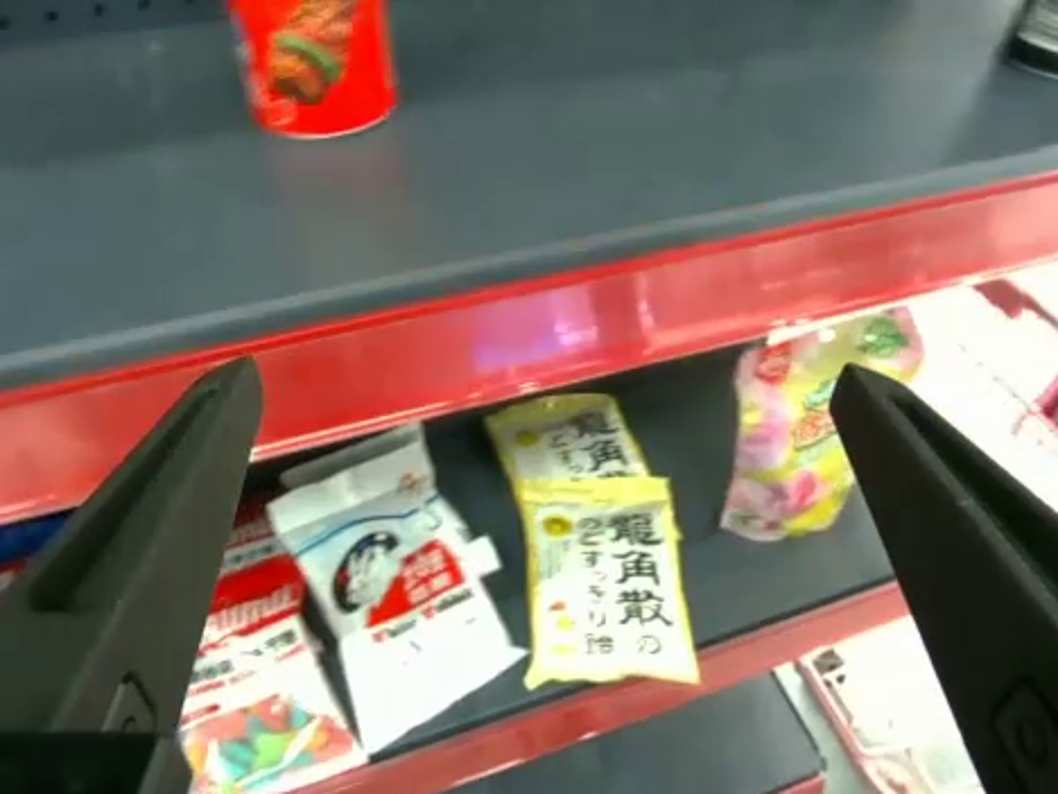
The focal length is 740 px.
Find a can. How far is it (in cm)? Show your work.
Location: (313, 44)
Opposite edges: (240, 68), (394, 68)
Apparent size = 394 − 240 = 154 px
Real size ≈ 6.6 cm
Distance = focal length × real size ÷ apparent size = 740 × 6.6 ÷ 154 = 31.7 cm
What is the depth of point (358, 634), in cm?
57.2
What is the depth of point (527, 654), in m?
0.588
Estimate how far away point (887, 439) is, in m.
0.114
